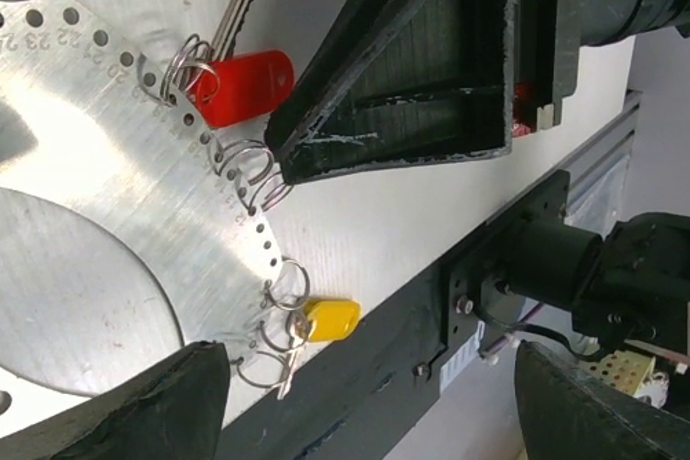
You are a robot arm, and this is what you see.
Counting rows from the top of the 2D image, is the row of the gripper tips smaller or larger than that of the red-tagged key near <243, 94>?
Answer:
Larger.
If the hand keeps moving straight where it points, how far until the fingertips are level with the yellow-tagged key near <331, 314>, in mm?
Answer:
96 mm.
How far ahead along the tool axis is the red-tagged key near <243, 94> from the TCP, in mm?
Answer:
111 mm.
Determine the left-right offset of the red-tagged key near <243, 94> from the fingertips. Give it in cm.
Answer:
Left: 4.7 cm.
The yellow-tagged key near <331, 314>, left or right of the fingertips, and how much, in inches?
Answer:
Left: 0.8 in.
